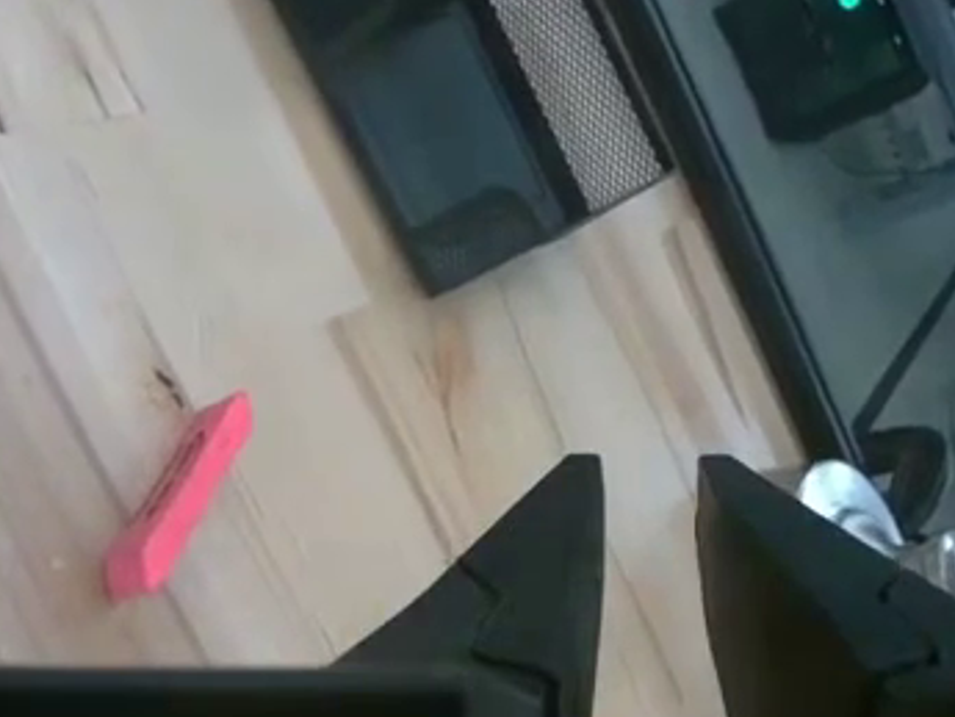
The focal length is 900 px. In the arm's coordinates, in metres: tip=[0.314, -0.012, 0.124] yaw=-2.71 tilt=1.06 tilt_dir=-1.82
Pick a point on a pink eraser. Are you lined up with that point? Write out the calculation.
Pink eraser: at (148, 549)
Spot straight below the gripper: (165, 571)
Error right in the image ≈ -0.004 m
Error up in the image ≈ 0.004 m
Image right, in the arm's axes = (cos(yaw), sin(yaw)) = (cos(-2.71), sin(-2.71)) = (-0.908, -0.418)
Image up, in the arm's axes = (-sin(yaw), cos(yaw)) = (0.418, -0.908)
Move = error right × image right + error up × image up = -0.004 × (-0.908, -0.418) + 0.004 × (0.418, -0.908) = (0.005, -0.002) m
Target = tip + move = (0.314, -0.012) + (0.005, -0.002) = (0.319, -0.014) m
Length of the move = √(0.005² + (-0.002)²) = 0.005 m
Lined up (within 0.02 m)? 0.005 < 0.02, so yes
